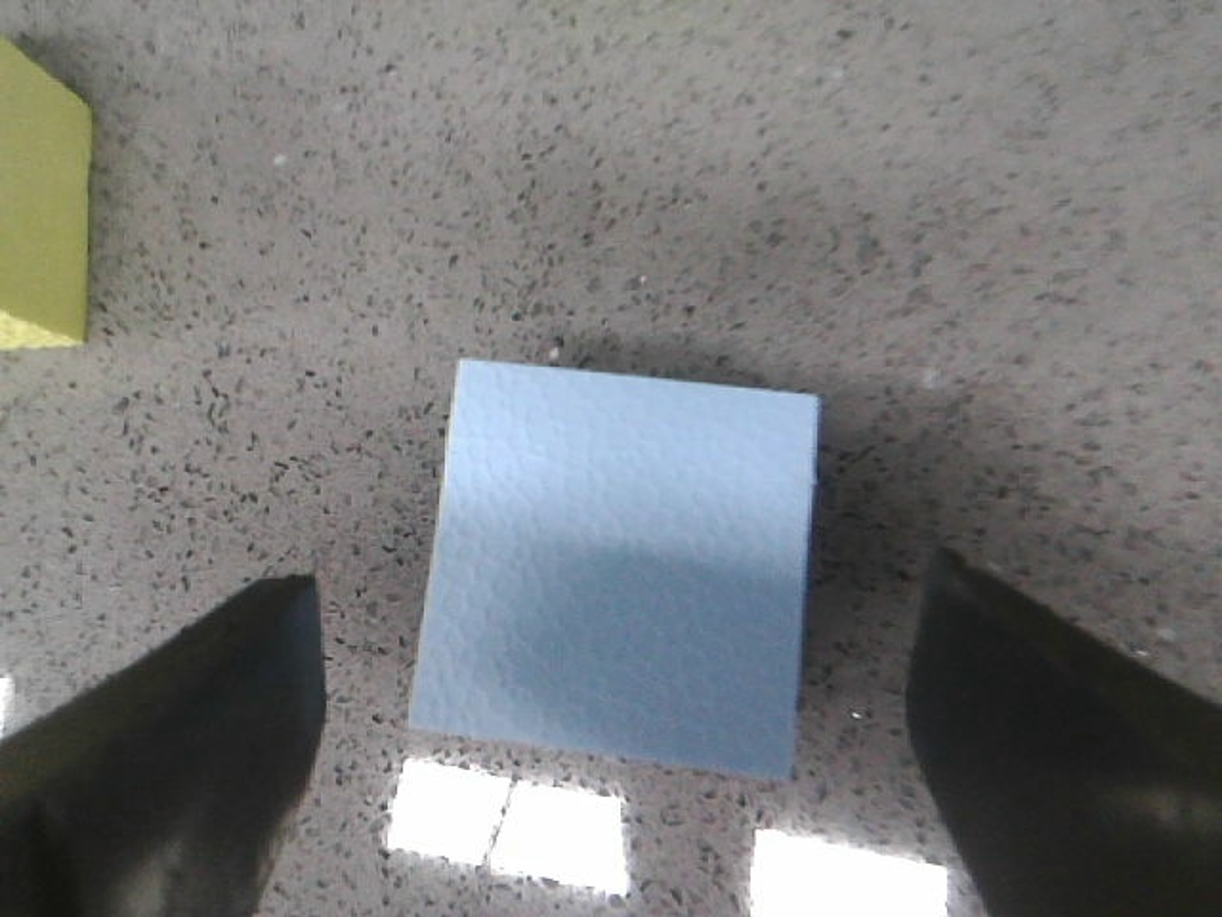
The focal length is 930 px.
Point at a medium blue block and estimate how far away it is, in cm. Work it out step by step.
Pixel: (615, 562)
Opposite edges: (599, 755), (640, 377)
Size in the image = sqrt((640 - 599)**2 + (755 - 377)**2) = 380 px
Actual size ~ 6.0 cm
Depth = focal length * actual size / size in the image = 930 * 6.0 / 380 = 14.7 cm
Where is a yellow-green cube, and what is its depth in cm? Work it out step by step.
Pixel: (42, 213)
Opposite edges: (46, 71), (46, 346)
Size in the image = 346 - 71 = 275 px
Actual size ~ 6.4 cm
Depth = focal length * actual size / size in the image = 930 * 6.4 / 275 = 21.6 cm
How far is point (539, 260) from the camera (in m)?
0.224
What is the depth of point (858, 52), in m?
0.229
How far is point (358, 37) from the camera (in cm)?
23.8
